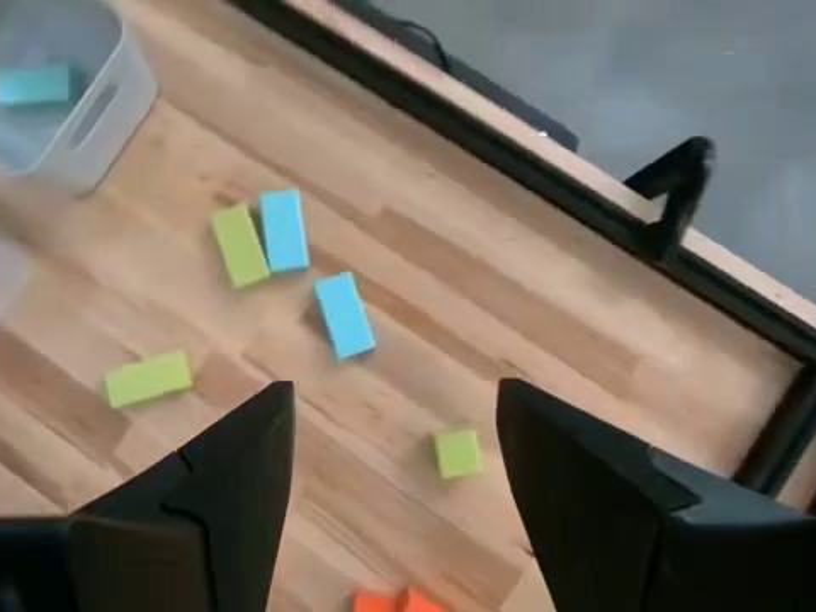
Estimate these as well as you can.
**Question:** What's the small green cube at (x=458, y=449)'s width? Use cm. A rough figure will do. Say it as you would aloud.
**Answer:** Three centimetres.

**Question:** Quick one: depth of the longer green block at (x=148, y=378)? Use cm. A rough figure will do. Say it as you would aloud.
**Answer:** Forty-two centimetres.

